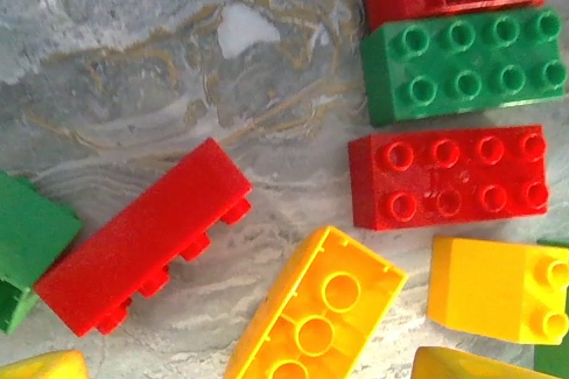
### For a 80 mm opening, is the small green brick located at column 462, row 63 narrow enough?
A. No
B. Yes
B

